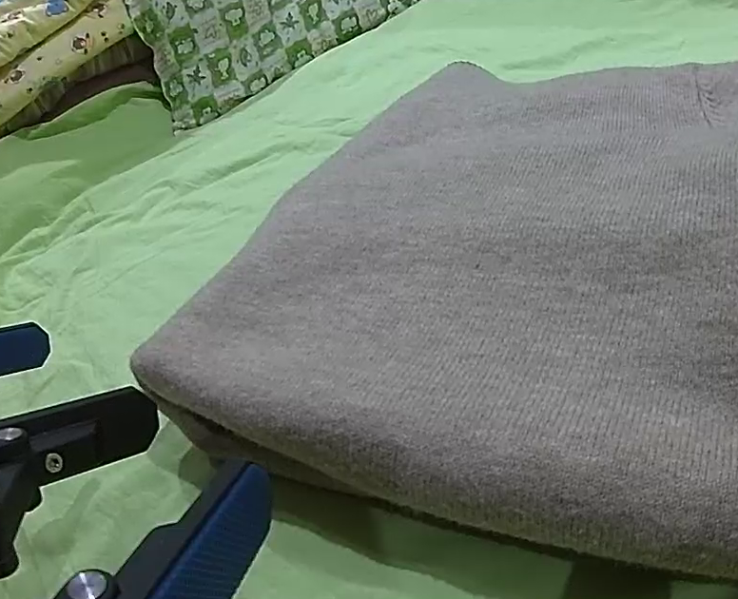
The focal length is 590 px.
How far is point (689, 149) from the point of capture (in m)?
0.165

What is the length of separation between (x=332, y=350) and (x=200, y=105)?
0.575 m

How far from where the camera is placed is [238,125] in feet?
1.882

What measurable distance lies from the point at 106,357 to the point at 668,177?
11.19 inches

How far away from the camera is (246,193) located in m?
0.429

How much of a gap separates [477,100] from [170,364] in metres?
0.192

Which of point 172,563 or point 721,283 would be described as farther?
point 721,283

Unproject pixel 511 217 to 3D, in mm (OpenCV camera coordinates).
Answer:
(44, -26, 179)

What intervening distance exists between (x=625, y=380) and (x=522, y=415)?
0.026m

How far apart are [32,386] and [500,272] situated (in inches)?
11.09

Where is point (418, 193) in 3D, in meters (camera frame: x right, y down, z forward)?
(0.017, -0.038, 0.210)

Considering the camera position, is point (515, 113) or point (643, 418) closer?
point (643, 418)

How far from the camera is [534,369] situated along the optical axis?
0.450 feet

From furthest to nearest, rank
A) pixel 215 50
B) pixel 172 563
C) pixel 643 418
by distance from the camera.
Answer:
pixel 215 50 > pixel 643 418 > pixel 172 563

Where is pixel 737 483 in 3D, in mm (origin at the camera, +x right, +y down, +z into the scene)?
(73, 39, 98)

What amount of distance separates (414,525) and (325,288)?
0.078m

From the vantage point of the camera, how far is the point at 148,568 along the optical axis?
0.257 feet

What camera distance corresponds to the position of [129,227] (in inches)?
18.20

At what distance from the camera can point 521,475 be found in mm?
119

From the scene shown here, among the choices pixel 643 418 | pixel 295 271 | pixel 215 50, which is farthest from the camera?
pixel 215 50

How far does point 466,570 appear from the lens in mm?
140

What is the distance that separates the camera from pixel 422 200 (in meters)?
0.205

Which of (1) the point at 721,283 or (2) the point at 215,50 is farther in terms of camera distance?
(2) the point at 215,50
